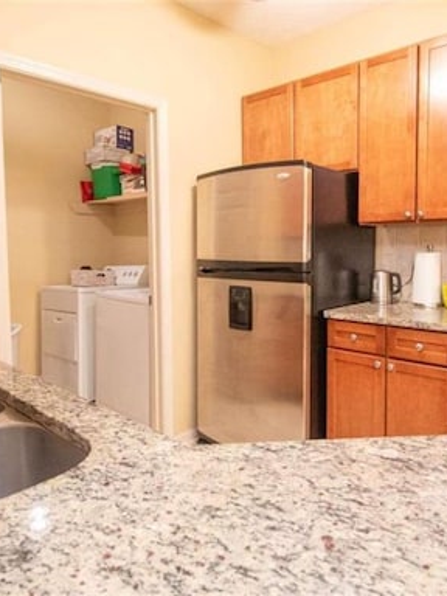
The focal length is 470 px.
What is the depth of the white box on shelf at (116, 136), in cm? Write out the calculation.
Opposite edges: (94, 133), (134, 140)
Actual size: about 29.7 cm
Apparent size = sqrt((134 - 94)^2 + (140 - 133)^2) = 41 px
Depth = focal length * actual size / apparent size = 470 * 29.7 / 41 = 340.5 cm
